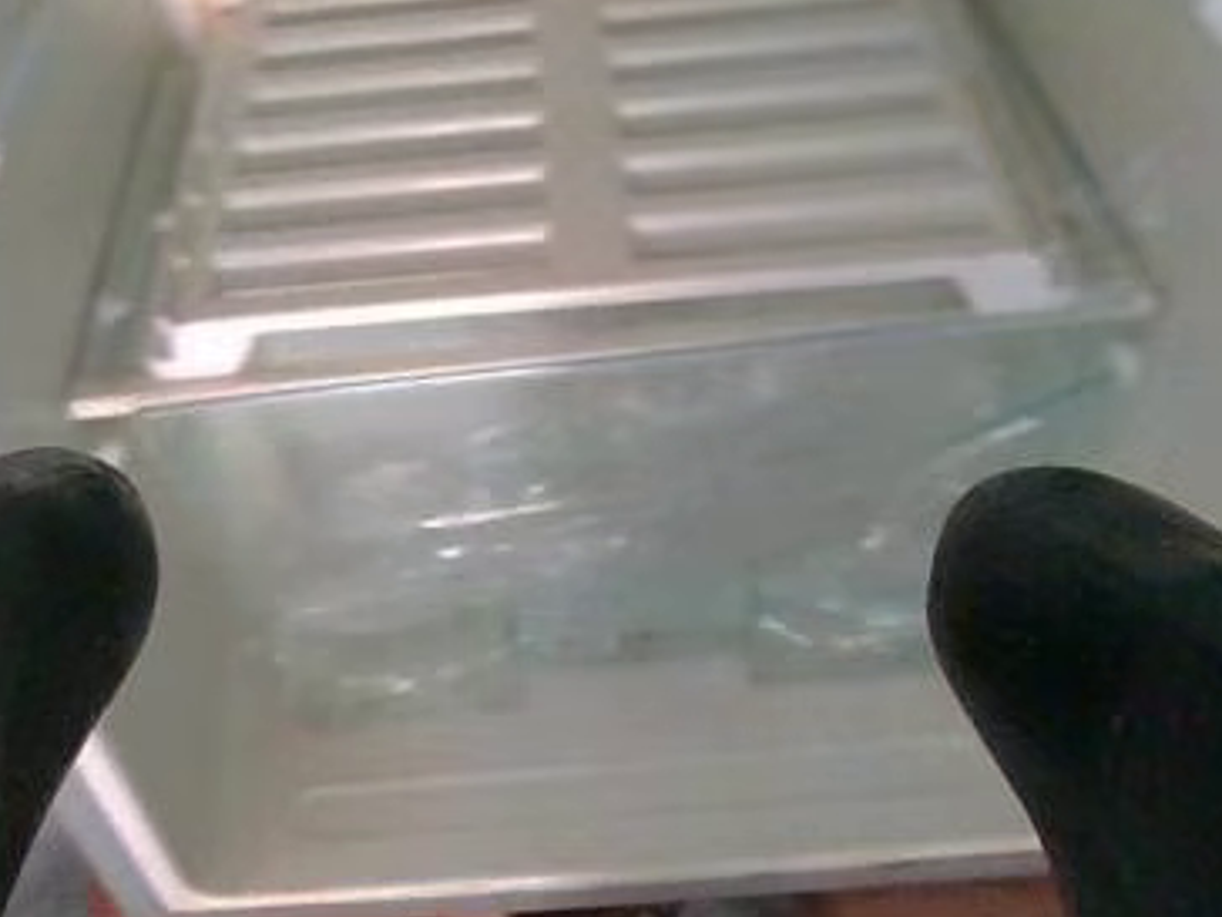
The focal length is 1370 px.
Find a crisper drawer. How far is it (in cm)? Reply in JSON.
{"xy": [552, 529], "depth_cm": 55.0}
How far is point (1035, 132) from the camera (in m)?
0.480
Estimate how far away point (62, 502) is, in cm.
9.3
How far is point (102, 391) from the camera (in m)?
0.464
